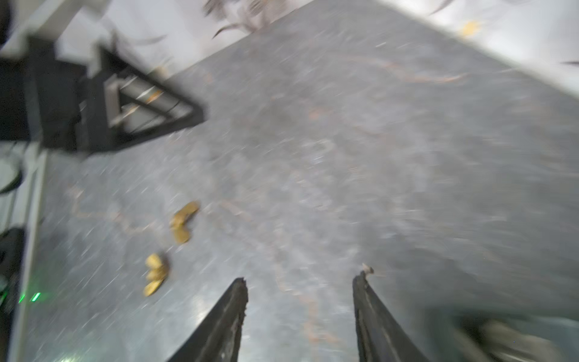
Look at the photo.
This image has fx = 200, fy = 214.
Estimate depth: the point at (353, 218). Answer in a sentence.
=> The point at (353, 218) appears at a camera distance of 231 mm.
What's the camera's distance to the point at (428, 153)? Answer in a sentence.
=> The image puts the point at (428, 153) at a depth of 251 mm.
distance from camera to the point at (260, 250)? Answer in a sentence.
=> The image puts the point at (260, 250) at a depth of 233 mm.
What's the camera's distance to the point at (185, 174)? Answer in a sentence.
=> The distance from the camera to the point at (185, 174) comes out to 304 mm.
What's the distance to the point at (471, 201) from the camera position? Answer in a sentence.
=> From the lens, the point at (471, 201) is about 218 mm away.
